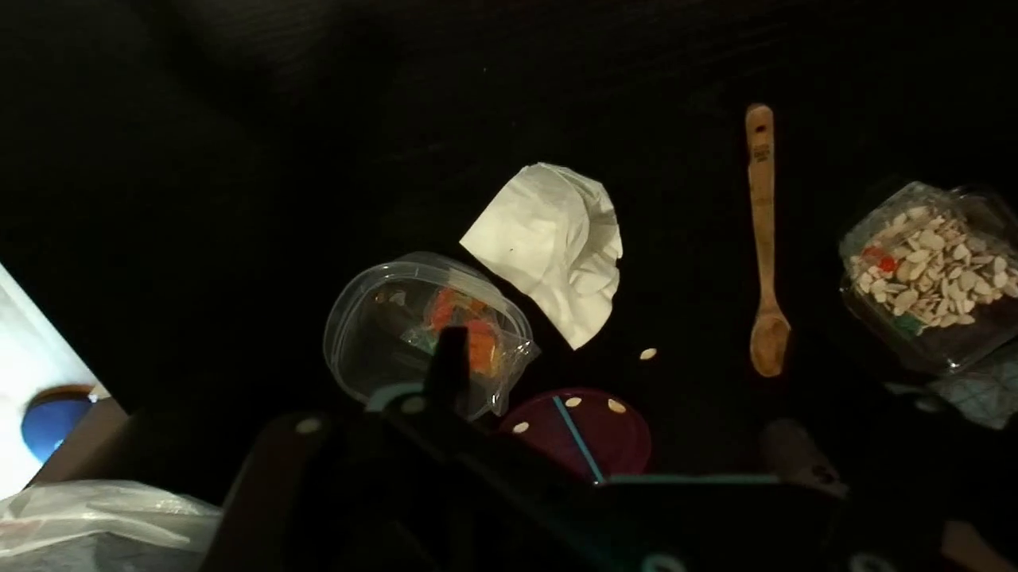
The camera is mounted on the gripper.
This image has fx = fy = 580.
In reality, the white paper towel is 141mm wide.
